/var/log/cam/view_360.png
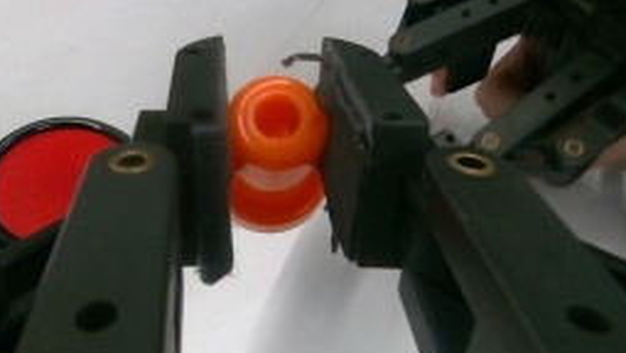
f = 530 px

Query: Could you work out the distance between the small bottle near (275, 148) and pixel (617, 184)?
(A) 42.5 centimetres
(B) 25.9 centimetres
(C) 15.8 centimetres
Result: B
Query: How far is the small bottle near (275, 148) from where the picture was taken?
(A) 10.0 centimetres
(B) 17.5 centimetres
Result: A
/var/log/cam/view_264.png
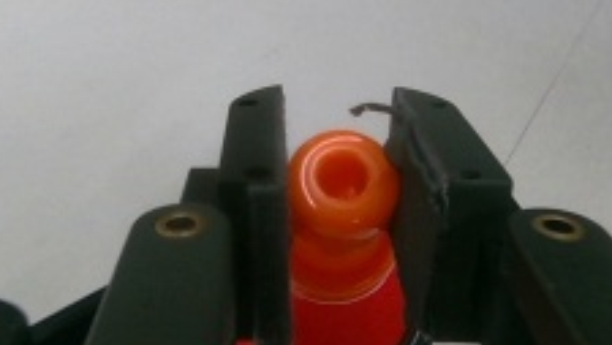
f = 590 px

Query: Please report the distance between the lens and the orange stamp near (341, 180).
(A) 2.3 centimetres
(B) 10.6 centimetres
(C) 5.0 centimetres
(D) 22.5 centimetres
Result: B
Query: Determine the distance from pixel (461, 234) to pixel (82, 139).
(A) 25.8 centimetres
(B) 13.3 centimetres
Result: B
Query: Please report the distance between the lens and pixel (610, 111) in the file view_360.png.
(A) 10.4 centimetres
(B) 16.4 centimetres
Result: B
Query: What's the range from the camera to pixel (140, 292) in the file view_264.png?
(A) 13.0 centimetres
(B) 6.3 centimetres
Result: B
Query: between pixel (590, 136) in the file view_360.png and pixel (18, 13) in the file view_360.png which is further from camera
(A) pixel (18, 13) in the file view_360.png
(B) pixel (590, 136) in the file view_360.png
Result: A
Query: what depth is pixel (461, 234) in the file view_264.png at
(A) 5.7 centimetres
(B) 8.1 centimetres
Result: B
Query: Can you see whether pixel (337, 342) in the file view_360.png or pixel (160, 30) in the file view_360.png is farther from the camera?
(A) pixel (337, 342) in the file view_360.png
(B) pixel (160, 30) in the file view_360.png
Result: B
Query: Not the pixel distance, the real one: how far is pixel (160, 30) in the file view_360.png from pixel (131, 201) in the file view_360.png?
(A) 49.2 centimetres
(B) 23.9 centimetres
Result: B
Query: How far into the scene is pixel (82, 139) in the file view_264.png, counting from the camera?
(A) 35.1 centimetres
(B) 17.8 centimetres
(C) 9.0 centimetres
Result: B
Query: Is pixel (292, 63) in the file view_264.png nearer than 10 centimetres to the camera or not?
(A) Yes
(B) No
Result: B
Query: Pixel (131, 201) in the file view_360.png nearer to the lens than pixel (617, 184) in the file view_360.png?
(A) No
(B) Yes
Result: B
